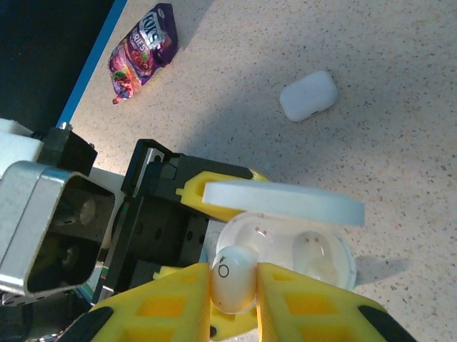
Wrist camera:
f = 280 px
How long would the lid seen at (275, 199) be if I held it up to a ruler in cm? Format: JSON

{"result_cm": 5.4}

Which of these two is further from the camera: the candy bag, the lid seen at (275, 199)? Format: JSON

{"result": "candy bag"}

